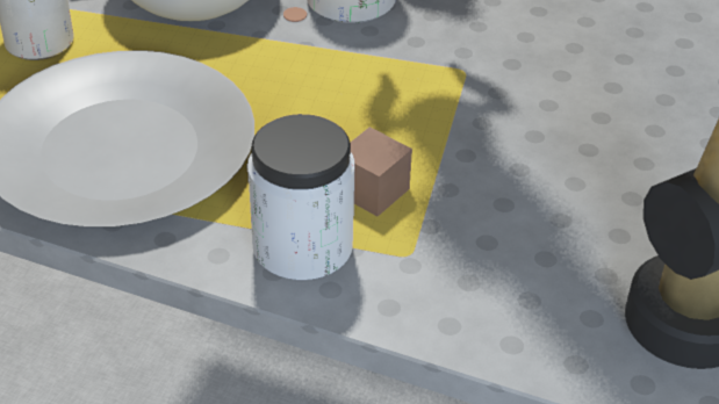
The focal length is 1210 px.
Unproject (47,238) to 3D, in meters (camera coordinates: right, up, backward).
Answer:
(-0.249, -0.029, -0.953)

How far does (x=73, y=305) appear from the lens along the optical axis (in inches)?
82.14

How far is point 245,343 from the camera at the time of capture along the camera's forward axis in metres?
2.034

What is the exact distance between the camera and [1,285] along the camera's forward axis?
2119mm

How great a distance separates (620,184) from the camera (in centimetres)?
101.5

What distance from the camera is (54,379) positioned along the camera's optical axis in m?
1.967

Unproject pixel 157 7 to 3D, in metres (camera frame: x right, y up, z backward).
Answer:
(-0.190, 0.183, -1.129)

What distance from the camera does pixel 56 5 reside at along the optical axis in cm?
109.9

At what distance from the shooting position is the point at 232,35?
1163 millimetres

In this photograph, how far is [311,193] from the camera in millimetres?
863

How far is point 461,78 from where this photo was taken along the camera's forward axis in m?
1.118

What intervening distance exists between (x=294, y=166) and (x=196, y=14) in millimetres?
335

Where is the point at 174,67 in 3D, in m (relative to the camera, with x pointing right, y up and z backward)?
(-0.168, 0.122, -1.093)

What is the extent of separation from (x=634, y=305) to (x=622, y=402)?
72 millimetres
